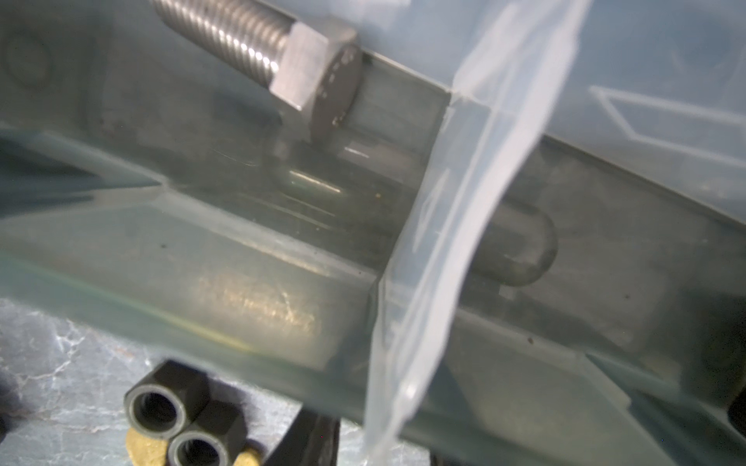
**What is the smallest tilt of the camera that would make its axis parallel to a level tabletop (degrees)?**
76

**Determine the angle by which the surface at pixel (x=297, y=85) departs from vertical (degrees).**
78

